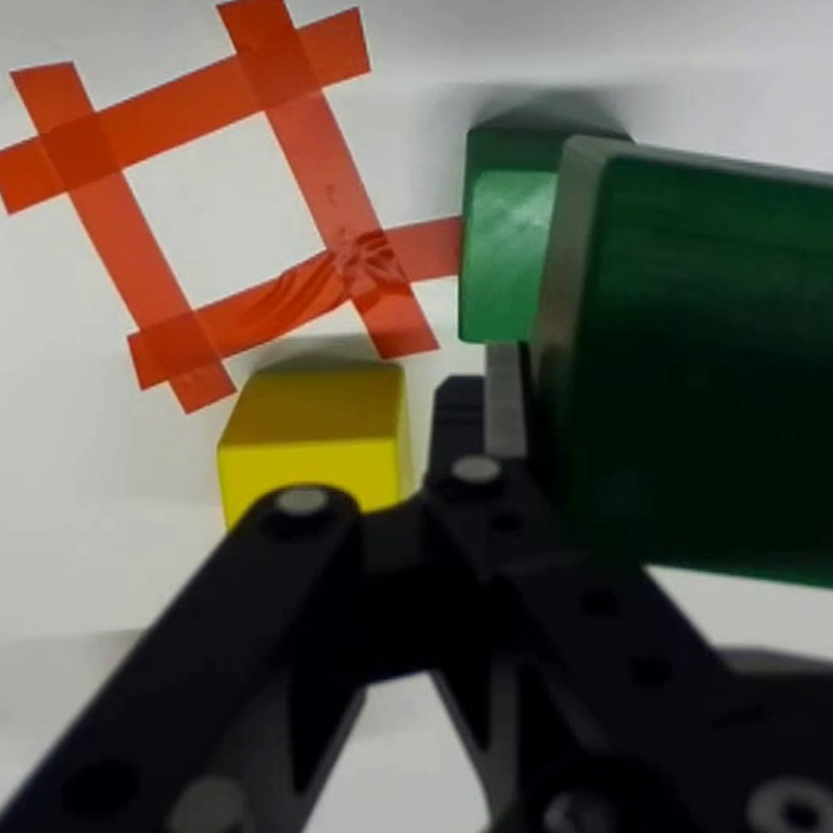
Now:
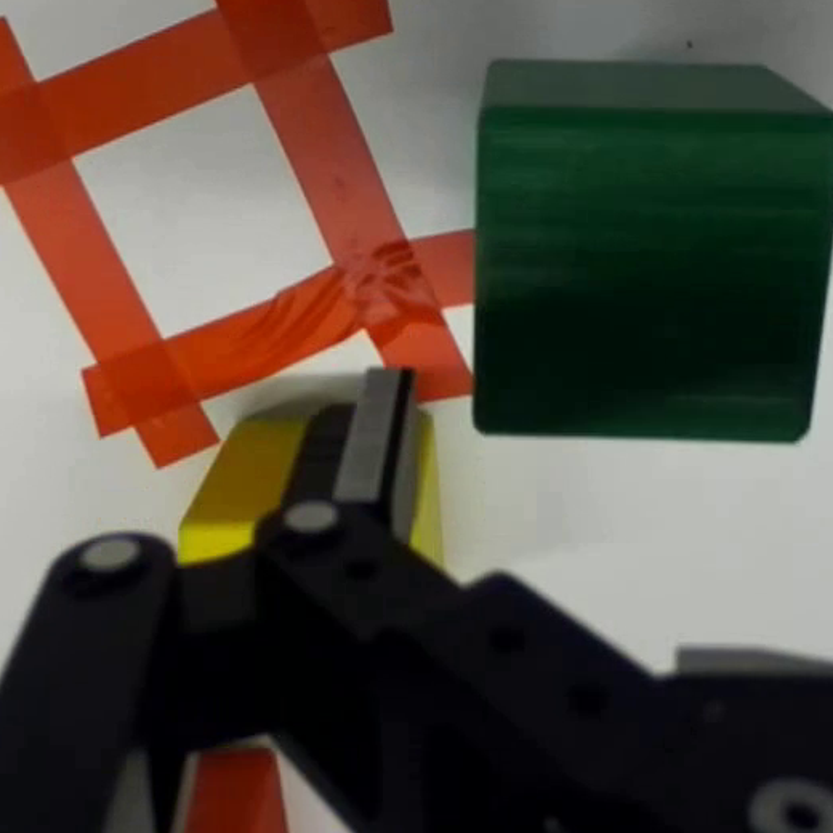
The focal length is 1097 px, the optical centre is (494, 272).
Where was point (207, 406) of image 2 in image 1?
[226, 363]
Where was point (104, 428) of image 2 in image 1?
[145, 382]
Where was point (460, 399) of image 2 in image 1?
[427, 353]
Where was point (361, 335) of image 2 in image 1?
[348, 305]
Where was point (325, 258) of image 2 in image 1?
[320, 245]
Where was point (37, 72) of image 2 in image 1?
[97, 104]
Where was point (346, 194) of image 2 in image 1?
[336, 196]
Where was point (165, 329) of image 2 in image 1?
[194, 302]
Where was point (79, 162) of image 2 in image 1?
[128, 173]
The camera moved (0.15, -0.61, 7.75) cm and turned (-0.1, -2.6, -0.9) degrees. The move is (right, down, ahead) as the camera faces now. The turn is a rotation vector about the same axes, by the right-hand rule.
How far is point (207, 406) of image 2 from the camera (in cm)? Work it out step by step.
Match in image 1: (226, 363)
Lens distortion: small
Without the rotation = (226, 363) rotated by (0.1, 2.6, 0.9) degrees = (277, 356)
Parallax in x = 277 − 207 = 70 px
Pixels from centre = 277 − 494 = -217 px
Depth = (focal length × move right − pixels from centre × move ahead) / parallax = (1097 × 0.15 − (-217) × 7.75) / 70 = (164.55 − (-1681.75)) / 70 = 1846.3 / 70 = 26.4 cm
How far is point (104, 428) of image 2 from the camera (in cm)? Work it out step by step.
Match in image 1: (145, 382)
Lens distortion: small
Without the rotation = (145, 382) rotated by (0.1, 2.6, 0.9) degrees = (197, 374)
Parallax in x = 197 − 104 = 93 px
Pixels from centre = 197 − 494 = -297 px
Depth = (focal length × move right − pixels from centre × move ahead) / parallax = (1097 × 0.15 − (-297) × 7.75) / 93 = (164.55 − (-2301.75)) / 93 = 2466.3 / 93 = 26.5 cm
